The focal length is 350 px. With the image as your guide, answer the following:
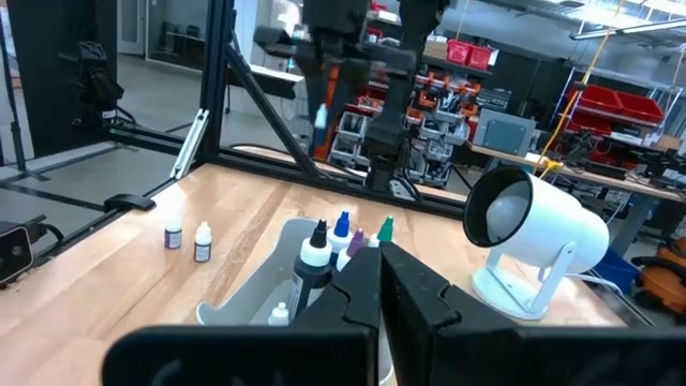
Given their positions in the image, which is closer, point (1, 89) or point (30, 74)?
point (1, 89)

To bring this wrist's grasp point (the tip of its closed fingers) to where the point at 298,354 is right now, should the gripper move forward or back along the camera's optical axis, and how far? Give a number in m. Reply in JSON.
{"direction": "back", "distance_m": 0.074}

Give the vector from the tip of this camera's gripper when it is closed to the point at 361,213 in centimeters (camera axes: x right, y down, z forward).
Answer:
(2.0, 1.8, 54.3)

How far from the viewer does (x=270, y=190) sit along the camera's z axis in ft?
2.17

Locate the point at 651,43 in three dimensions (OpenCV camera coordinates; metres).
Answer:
(3.770, -1.861, 4.252)

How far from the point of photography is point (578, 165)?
239.2cm

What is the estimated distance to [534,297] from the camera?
1.569 feet

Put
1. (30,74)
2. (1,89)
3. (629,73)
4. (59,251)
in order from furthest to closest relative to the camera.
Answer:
(629,73) → (30,74) → (1,89) → (59,251)

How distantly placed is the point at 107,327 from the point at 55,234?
0.537 ft

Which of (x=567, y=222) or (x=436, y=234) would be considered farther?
(x=436, y=234)

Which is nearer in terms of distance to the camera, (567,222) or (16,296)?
(16,296)

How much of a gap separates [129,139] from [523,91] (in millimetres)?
4704

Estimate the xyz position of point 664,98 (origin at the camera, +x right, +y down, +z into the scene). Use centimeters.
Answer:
(393.4, -118.9, 425.4)

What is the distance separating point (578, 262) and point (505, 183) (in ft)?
0.42

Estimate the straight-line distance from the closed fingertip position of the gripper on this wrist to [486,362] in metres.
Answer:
0.07

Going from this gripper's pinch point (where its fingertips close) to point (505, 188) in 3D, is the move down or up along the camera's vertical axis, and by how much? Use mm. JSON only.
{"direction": "up", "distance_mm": 27}

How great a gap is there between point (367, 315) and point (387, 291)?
0.088 feet

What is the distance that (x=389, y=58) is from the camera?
0.38 m

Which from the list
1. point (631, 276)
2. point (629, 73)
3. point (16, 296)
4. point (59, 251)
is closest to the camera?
point (16, 296)

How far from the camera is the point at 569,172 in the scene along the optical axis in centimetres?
222.9

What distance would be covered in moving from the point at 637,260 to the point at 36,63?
4.15 meters

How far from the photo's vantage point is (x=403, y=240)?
0.58 metres

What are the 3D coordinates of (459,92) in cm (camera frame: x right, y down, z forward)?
(70.2, -62.6, 213.3)

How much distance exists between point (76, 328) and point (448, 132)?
2149 mm

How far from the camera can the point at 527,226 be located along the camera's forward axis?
0.38 meters

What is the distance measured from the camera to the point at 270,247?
1.567 ft

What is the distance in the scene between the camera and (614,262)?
95.57 inches
